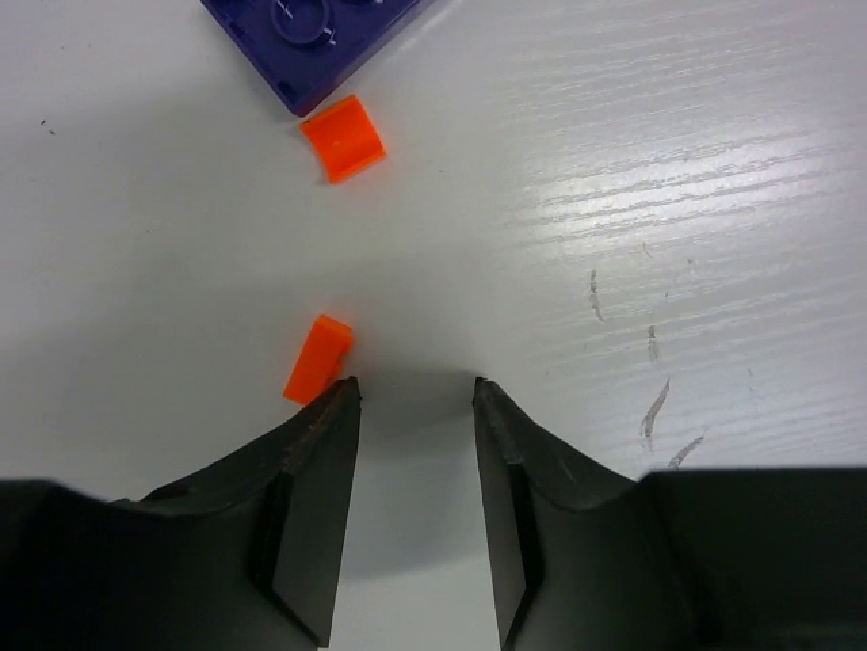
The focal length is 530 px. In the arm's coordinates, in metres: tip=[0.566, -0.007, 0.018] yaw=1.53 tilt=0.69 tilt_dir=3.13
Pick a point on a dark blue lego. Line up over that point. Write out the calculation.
Dark blue lego: pixel (319, 33)
Spot straight below the gripper: (414, 390)
Offset right in the picture ~ -0.020 m
Offset up in the picture ~ 0.089 m
Picture right, in the arm's axes = (cos(yaw), sin(yaw)) = (cos(1.53), sin(1.53)) = (0.041, 0.999)
Picture up, in the arm's axes = (-sin(yaw), cos(yaw)) = (-0.999, 0.041)
Move = offset right * picture right + offset up * picture up = -0.020 * (0.041, 0.999) + 0.089 * (-0.999, 0.041) = (-0.090, -0.016) m
Goal = tip + move = (0.566, -0.007) + (-0.090, -0.016) = (0.476, -0.023) m
Length of the move = sqrt((-0.090)**2 + (-0.016)**2) = 0.091 m
Lined up to begin with (within 0.02 m)? 0.091 >= 0.02, so no
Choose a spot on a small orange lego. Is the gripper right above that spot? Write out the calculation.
Small orange lego: pixel (319, 358)
Spot straight below the gripper: (414, 390)
Offset right in the picture ~ -0.025 m
Offset up in the picture ~ 0.011 m
Picture right, in the arm's axes = (cos(yaw), sin(yaw)) = (cos(1.53), sin(1.53)) = (0.041, 0.999)
Picture up, in the arm's axes = (-sin(yaw), cos(yaw)) = (-0.999, 0.041)
Move = offset right * picture right + offset up * picture up = -0.025 * (0.041, 0.999) + 0.011 * (-0.999, 0.041) = (-0.012, -0.025) m
Goal = tip + move = (0.566, -0.007) + (-0.012, -0.025) = (0.554, -0.032) m
Length of the move = sqrt((-0.012)**2 + (-0.025)**2) = 0.028 m
Lined up (within 0.02 m)? 0.028 >= 0.02, so no
